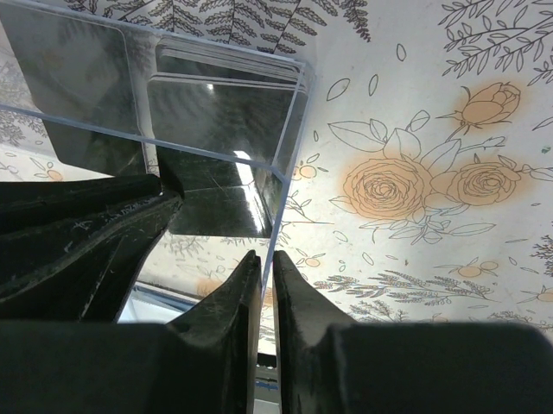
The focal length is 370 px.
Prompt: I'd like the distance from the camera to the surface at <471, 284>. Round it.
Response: 9 inches

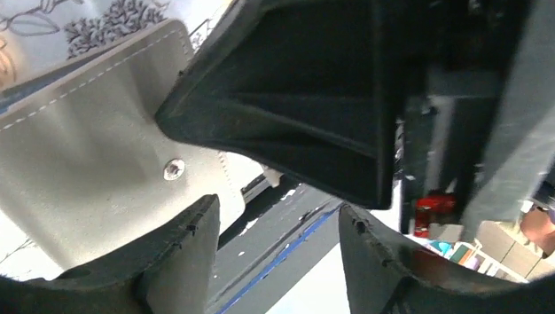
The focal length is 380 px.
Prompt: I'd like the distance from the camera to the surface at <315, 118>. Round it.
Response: 4 inches

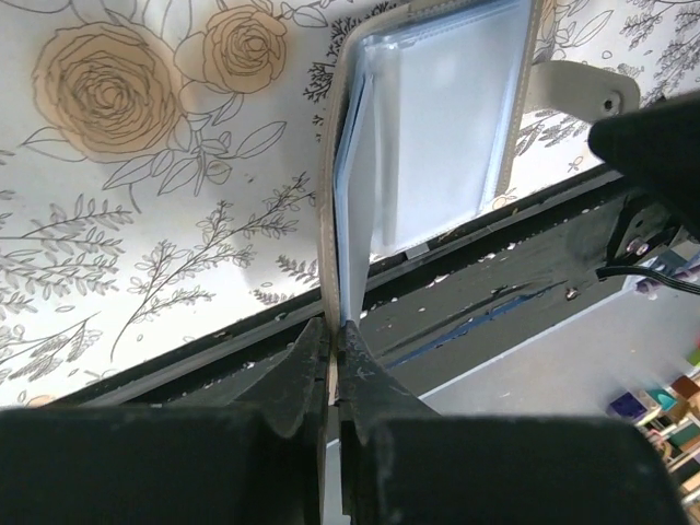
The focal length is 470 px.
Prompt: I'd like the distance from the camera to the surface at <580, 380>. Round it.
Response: 20 inches

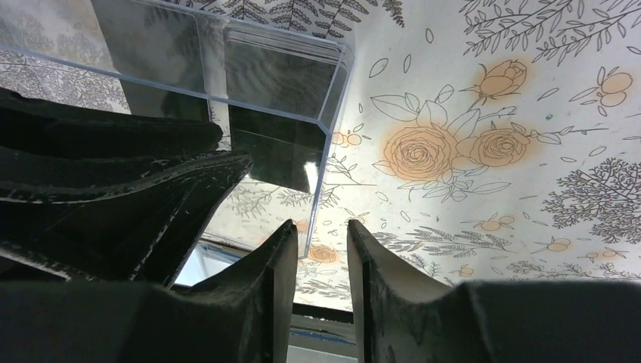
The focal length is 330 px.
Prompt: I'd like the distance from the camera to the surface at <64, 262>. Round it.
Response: 4 inches

